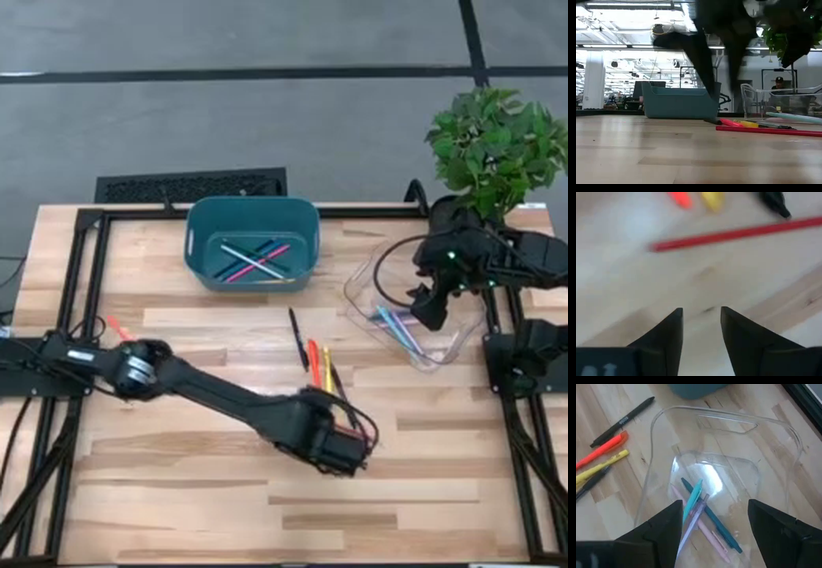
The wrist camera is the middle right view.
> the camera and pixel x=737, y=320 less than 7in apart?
Yes
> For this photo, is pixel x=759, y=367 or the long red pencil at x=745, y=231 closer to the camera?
Pixel x=759, y=367
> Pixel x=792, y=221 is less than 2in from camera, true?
No
